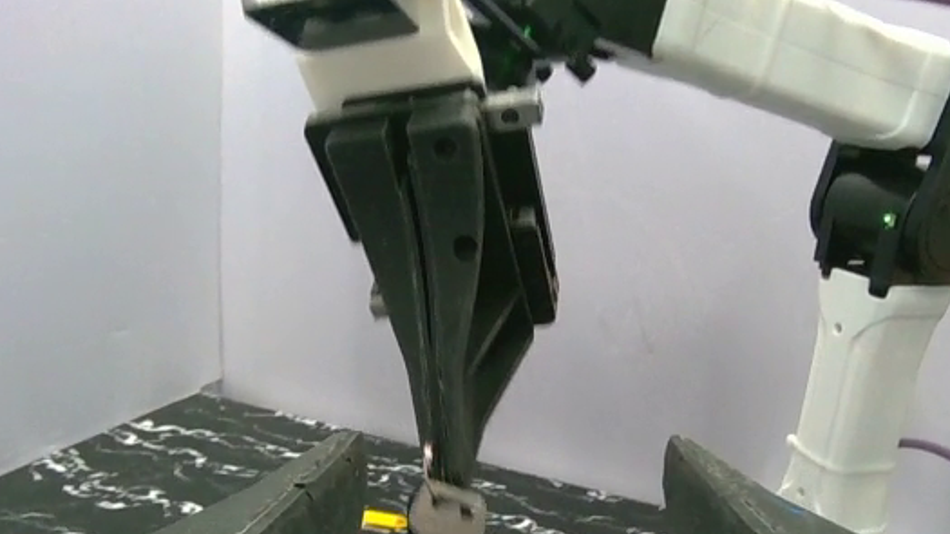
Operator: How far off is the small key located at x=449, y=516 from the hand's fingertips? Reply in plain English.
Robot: Something like 9.8 cm.
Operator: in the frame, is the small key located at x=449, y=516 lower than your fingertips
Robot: Yes.
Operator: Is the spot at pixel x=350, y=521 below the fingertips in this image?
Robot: Yes.
